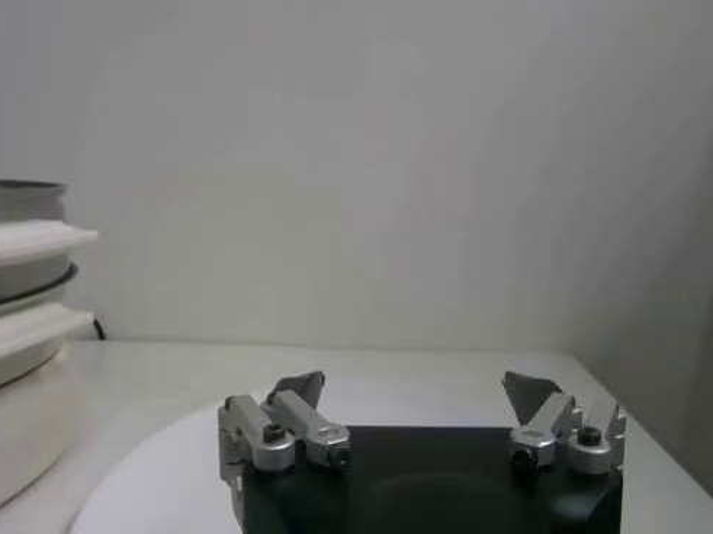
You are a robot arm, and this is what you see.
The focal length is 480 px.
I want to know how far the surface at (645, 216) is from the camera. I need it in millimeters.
That's 599 mm.
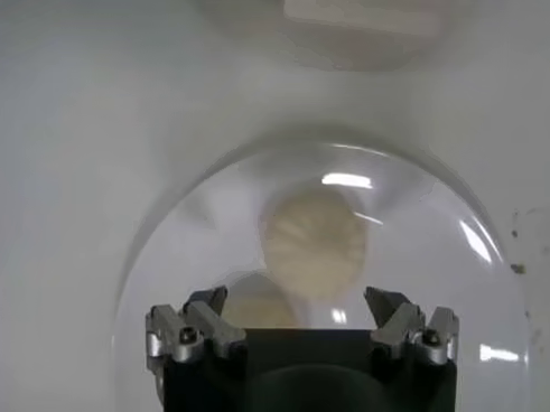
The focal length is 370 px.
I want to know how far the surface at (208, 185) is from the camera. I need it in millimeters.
That's 277 mm.
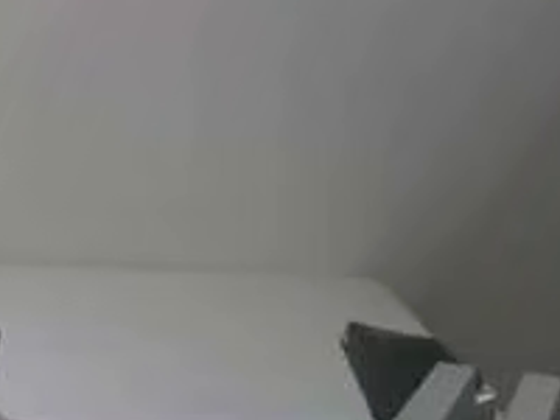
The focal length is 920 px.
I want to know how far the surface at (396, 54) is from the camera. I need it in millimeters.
That's 672 mm.
